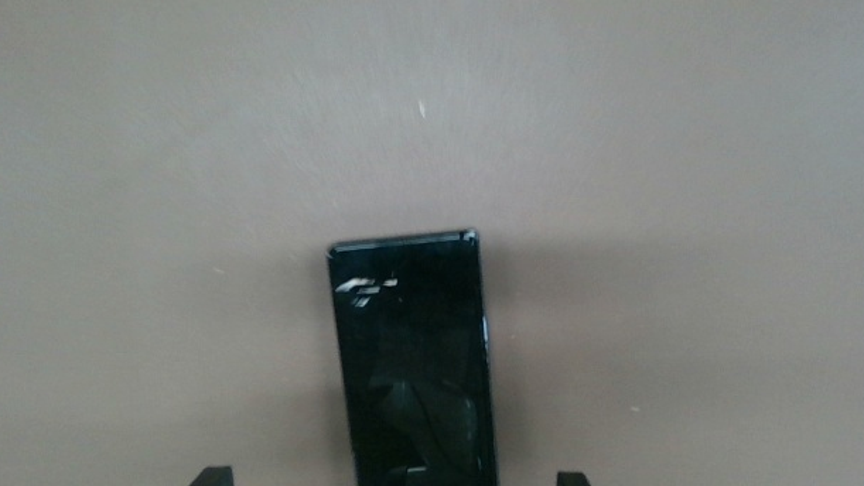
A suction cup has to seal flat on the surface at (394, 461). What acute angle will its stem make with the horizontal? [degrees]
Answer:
about 89 deg
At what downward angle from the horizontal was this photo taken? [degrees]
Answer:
about 85 deg
